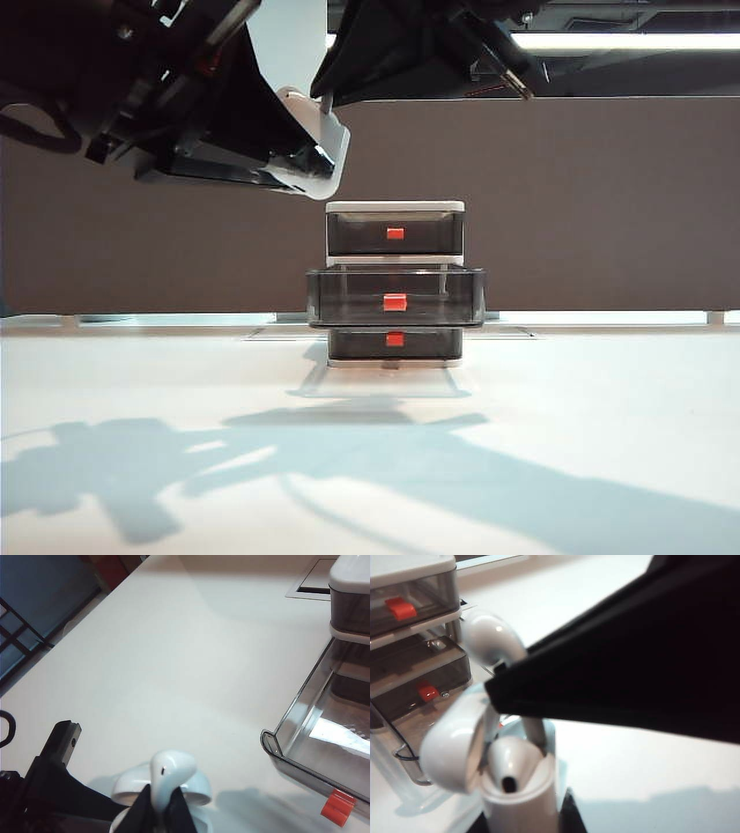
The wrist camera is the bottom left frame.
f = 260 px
what depth is the spot at (181, 568) at
Give it in centimeters. Answer in JSON. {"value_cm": 67.1}
quick q: the spot at (353, 729) under 15 cm from the cam? Answer in JSON. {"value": false}
Tell me the distance from the viewpoint to the wireless earphone near (171, 771). Give it in centimeters. Answer in JSON. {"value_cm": 9.0}
Which one is closer to the lens, the spot at (194, 679) or the spot at (301, 755), in this image? Answer in JSON. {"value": "spot at (301, 755)"}
Of the spot at (305, 665) and the spot at (335, 738), which has the smaller depth? Answer in JSON. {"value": "spot at (335, 738)"}
what depth is the spot at (283, 660) at
Give it in centimeters. Answer in JSON. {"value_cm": 37.1}
How far are the wireless earphone near (171, 771) and the spot at (305, 665) from each other in centimeters? Answer in JSON. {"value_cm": 31.3}
In the actual world, the spot at (181, 568) is how far from the spot at (301, 755) in centimeters? Answer in JSON. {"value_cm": 56.2}
